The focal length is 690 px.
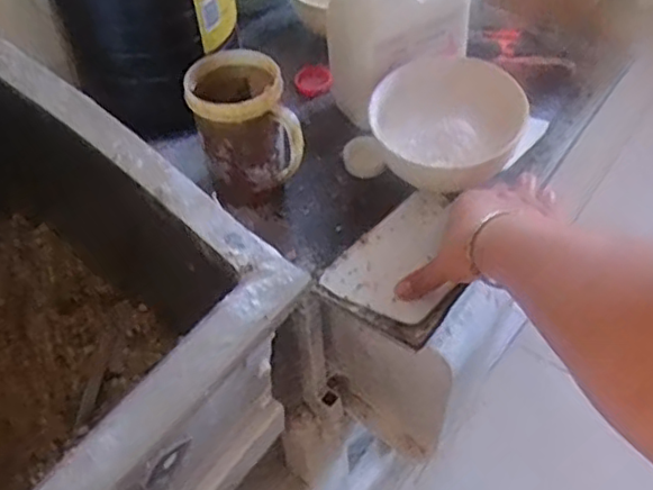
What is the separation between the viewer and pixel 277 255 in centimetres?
43.6

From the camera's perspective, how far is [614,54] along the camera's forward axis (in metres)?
2.32

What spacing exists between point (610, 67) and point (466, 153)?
1887mm

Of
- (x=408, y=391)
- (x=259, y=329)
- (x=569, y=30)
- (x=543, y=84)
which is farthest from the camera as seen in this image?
(x=569, y=30)

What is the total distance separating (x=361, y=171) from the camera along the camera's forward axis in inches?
27.27

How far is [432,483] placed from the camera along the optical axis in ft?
3.99

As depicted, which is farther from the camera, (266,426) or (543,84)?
(543,84)

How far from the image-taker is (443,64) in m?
0.67

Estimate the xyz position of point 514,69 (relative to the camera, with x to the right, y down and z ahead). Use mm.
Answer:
(207, -194, 761)

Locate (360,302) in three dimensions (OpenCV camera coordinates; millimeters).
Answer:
(30, 51, 603)

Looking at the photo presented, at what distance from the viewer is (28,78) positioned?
46.5cm

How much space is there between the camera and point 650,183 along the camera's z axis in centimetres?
236.8

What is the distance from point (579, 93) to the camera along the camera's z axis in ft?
2.54

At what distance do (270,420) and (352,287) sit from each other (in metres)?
0.15

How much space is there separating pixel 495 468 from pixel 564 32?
1.68 m

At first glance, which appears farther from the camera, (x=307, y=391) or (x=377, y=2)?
(x=307, y=391)

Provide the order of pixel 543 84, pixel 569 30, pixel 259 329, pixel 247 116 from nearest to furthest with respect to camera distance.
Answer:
pixel 259 329
pixel 247 116
pixel 543 84
pixel 569 30

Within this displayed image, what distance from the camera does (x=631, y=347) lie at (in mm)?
335

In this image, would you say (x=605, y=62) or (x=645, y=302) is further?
(x=605, y=62)

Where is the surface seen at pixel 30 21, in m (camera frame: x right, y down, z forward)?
(-0.311, -0.235, 0.731)

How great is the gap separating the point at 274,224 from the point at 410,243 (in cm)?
13.5

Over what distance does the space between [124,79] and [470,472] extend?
87.2 centimetres

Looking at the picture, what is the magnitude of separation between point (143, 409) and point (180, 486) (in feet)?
0.67
